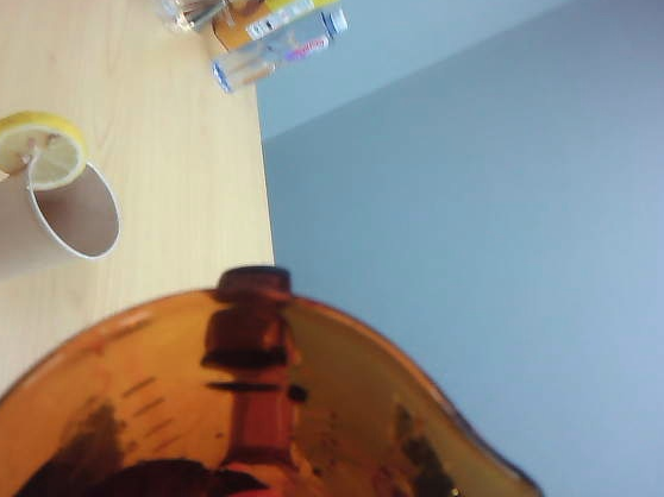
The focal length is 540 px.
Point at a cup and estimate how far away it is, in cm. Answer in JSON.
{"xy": [18, 230], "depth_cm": 31.9}
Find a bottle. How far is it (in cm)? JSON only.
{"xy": [309, 33], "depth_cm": 88.5}
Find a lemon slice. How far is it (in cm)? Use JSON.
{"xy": [45, 137], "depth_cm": 32.1}
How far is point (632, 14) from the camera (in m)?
2.262
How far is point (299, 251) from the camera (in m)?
2.287
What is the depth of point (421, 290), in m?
1.925
